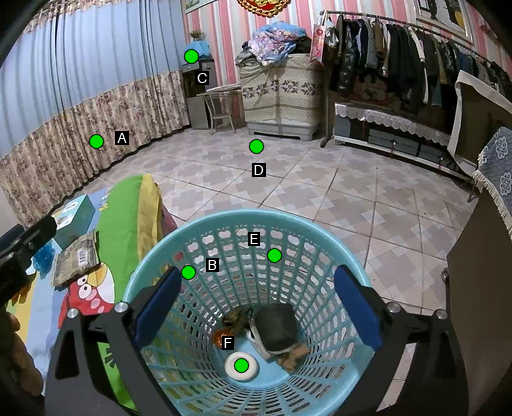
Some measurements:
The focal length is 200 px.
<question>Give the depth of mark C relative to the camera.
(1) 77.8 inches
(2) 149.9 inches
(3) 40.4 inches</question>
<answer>(1) 77.8 inches</answer>
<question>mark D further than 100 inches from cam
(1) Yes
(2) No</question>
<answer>(2) No</answer>
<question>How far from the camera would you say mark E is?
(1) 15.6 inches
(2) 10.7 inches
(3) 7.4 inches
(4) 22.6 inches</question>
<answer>(2) 10.7 inches</answer>
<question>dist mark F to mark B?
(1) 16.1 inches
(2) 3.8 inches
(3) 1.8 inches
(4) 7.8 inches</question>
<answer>(4) 7.8 inches</answer>
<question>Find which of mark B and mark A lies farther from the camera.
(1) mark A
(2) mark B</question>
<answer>(1) mark A</answer>
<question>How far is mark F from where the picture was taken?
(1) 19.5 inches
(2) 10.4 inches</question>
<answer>(2) 10.4 inches</answer>
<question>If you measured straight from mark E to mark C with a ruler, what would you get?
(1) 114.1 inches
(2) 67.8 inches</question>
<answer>(1) 114.1 inches</answer>
